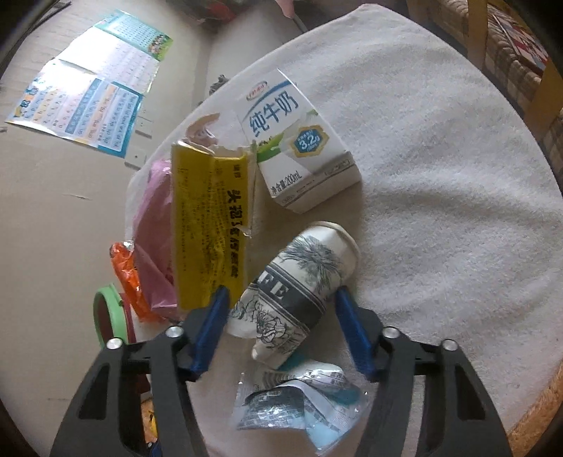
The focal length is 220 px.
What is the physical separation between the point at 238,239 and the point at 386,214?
0.093m

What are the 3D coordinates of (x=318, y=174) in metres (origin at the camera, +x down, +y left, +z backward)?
(-0.034, -0.020, -0.112)

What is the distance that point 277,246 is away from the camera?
16.1 centimetres

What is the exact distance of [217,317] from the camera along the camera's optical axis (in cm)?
9.4

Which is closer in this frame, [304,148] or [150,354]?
[150,354]

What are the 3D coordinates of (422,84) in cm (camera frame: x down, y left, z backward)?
(-12.3, -11.3, -11.3)

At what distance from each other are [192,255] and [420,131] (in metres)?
0.175

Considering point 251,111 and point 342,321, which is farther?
point 251,111

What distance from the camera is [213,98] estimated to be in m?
0.238

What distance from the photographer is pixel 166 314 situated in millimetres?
155

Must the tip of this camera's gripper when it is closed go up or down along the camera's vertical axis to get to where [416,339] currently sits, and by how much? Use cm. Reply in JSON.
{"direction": "down", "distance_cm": 2.6}

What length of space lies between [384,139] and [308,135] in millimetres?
59

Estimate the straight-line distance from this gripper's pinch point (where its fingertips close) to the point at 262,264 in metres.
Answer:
0.042

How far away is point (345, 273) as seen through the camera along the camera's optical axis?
0.114 metres

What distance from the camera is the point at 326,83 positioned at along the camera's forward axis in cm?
15.8

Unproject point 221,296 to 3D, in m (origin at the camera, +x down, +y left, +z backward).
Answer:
(0.031, 0.031, -0.105)

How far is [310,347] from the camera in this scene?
0.448 feet

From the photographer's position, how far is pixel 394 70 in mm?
125

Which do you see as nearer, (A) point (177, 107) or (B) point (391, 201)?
(B) point (391, 201)

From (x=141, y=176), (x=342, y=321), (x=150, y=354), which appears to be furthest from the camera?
(x=141, y=176)

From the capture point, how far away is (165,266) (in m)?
0.156

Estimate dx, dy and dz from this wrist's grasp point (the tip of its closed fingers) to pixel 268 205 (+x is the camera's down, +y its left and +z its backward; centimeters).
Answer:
(-6.1, 1.1, -4.1)

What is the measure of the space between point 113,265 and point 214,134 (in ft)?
0.697

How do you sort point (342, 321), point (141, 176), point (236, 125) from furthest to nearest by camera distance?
point (141, 176)
point (236, 125)
point (342, 321)

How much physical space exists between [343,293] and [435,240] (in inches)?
2.61

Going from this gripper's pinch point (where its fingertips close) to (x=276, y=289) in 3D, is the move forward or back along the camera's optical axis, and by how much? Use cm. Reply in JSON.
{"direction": "back", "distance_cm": 2.3}
